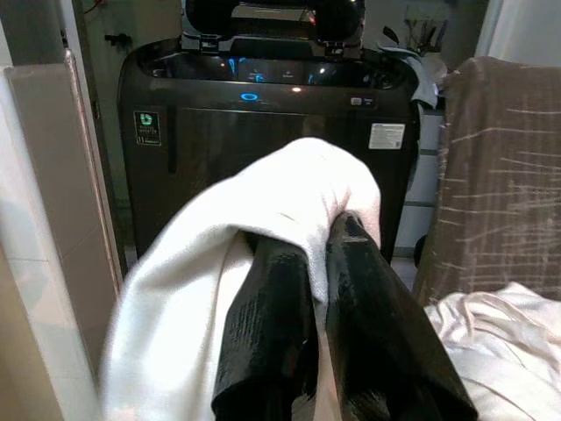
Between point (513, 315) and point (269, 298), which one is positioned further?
point (513, 315)

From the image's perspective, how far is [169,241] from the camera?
0.257 ft

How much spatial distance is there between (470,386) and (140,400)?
27.9cm

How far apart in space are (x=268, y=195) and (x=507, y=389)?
0.29 m

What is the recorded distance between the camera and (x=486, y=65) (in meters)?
0.38

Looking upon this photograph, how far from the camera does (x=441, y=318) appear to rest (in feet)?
1.14

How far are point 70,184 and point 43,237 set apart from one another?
0.311ft

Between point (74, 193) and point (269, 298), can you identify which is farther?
point (74, 193)

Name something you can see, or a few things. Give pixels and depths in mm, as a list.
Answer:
- white cloth (228, 262): 85 mm

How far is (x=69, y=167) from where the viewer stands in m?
0.57

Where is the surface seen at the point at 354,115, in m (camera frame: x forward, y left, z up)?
(0.643, -0.131, 0.164)

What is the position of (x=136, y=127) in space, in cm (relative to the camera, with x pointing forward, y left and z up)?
(62.6, 25.8, 13.9)

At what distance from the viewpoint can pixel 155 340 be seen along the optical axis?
0.262ft

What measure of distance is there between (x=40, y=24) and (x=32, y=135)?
15.9cm

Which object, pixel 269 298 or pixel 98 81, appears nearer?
pixel 269 298

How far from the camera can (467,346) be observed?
311 mm

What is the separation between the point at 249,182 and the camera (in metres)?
0.09

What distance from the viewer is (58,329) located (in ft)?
1.99
